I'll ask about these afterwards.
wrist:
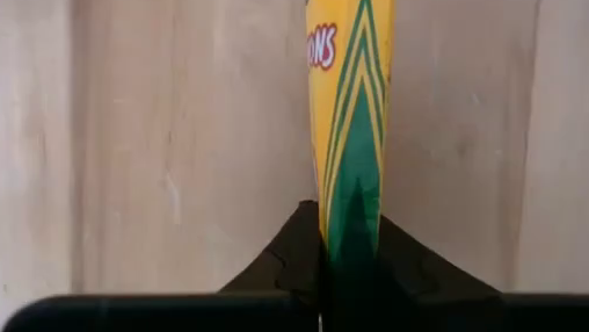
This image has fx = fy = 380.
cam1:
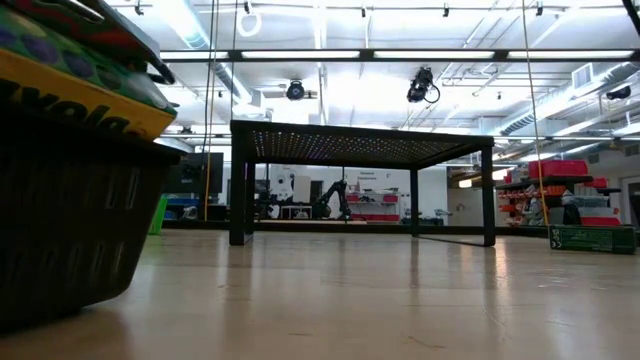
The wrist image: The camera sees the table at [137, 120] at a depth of 0.113 metres.
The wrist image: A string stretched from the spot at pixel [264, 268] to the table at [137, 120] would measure 0.069 metres.
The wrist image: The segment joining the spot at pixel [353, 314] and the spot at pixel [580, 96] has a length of 0.085 metres.
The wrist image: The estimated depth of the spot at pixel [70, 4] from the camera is 0.111 metres.
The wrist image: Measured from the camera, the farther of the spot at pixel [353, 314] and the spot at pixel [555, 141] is the spot at pixel [555, 141].
